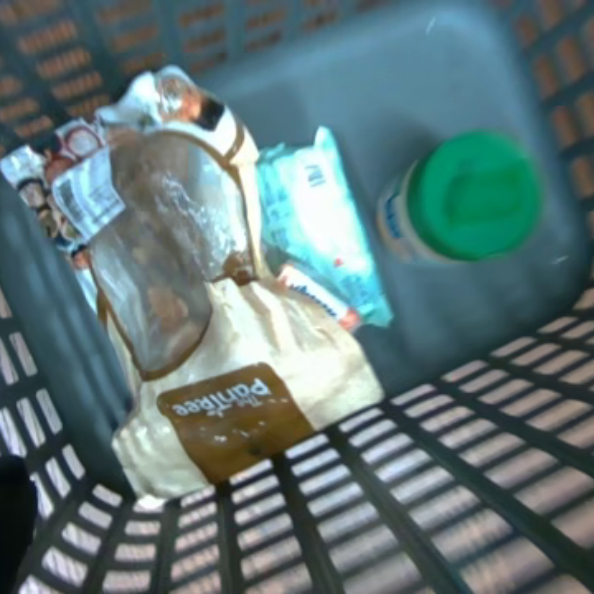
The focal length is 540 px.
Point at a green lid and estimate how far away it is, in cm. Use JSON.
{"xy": [476, 190], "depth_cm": 27.4}
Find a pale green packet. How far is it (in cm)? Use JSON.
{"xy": [311, 221], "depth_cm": 32.3}
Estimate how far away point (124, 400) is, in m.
0.33
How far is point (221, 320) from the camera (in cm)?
27.1
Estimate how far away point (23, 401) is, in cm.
28.1
